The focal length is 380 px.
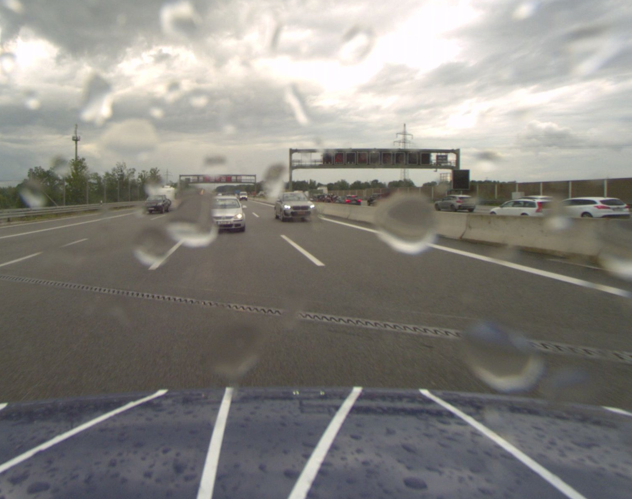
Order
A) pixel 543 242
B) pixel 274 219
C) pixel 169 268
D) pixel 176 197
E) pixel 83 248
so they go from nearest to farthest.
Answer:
pixel 169 268, pixel 543 242, pixel 83 248, pixel 274 219, pixel 176 197

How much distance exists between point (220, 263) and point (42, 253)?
19.3 ft

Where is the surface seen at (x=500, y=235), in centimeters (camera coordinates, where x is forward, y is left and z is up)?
(1138, -466, 46)

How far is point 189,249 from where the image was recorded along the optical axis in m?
11.1

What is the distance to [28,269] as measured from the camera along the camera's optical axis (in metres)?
7.71

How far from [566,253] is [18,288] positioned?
36.5 feet

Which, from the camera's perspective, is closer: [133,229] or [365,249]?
[365,249]

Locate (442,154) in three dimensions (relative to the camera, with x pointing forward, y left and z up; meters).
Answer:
(61.39, -18.22, 14.60)

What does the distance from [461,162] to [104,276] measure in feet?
203

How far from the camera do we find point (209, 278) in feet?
24.2

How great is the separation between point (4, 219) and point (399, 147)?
170 feet

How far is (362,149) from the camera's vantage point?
58494 mm

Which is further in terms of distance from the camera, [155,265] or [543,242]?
[543,242]

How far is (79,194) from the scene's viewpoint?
66563mm

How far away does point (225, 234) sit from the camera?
1523 cm

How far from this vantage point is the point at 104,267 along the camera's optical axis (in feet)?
26.5

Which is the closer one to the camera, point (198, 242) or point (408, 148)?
point (198, 242)

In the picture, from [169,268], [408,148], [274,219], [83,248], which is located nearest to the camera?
[169,268]

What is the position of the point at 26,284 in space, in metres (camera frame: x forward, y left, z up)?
(6.44, 5.59, -0.75)

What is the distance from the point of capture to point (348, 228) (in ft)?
54.8

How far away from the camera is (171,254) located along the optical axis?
10.1m

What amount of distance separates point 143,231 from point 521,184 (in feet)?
165

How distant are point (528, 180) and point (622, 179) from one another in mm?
11861
